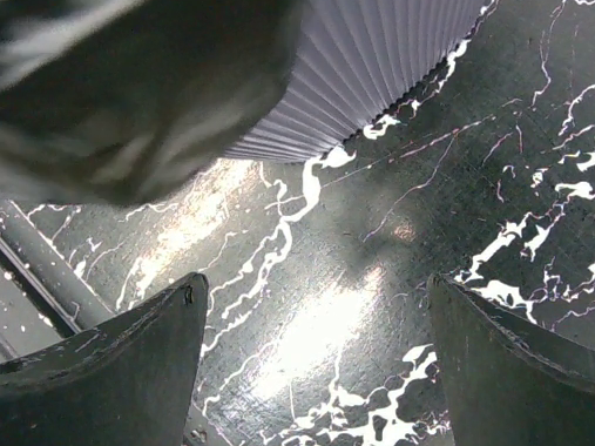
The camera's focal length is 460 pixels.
Of pixel 569,423 and pixel 254,188, nearest the camera position is pixel 569,423.
In this photo, of pixel 11,303 and pixel 549,283, the one closer to the camera is pixel 549,283.
Pixel 285,363 has a depth from the camera of 32 centimetres.
Judging by eye, pixel 342,306 is 31 centimetres from the camera.
The z-distance from the camera to pixel 270,389 is 32 centimetres.
The actual distance between pixel 11,303 and pixel 270,389 is close to 22 centimetres.
Straight-line distance, pixel 342,306 to pixel 569,423: 25 centimetres.
